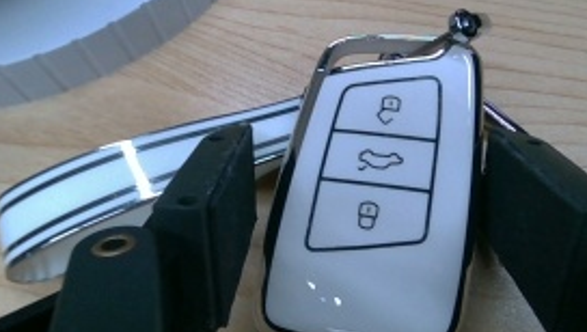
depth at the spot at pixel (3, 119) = 13.5 cm
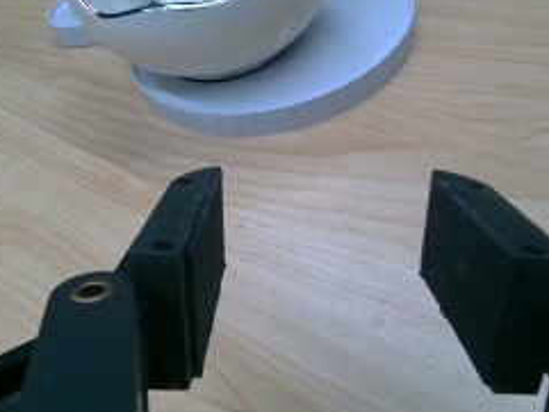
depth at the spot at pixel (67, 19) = 34.1 cm
